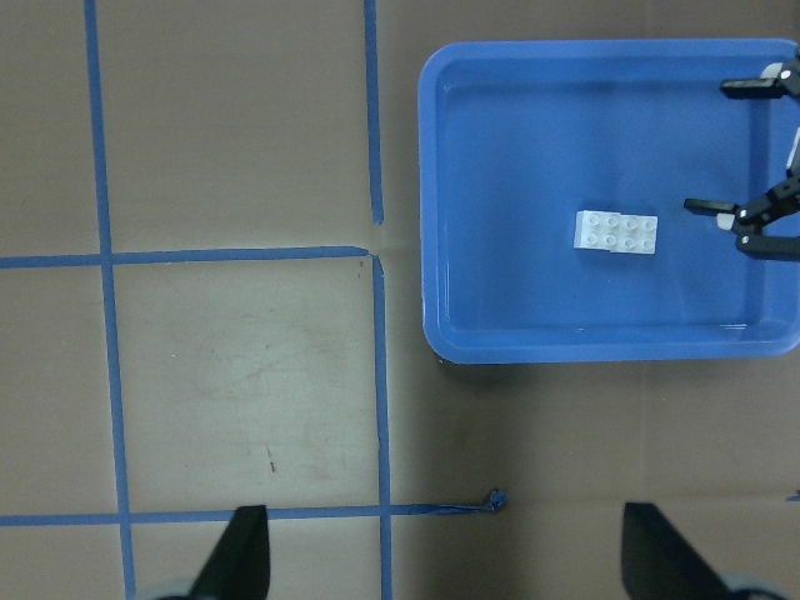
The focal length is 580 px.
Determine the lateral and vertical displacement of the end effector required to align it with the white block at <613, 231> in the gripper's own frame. Right: 16.4 cm; up: 7.9 cm
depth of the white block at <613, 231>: 49.5 cm
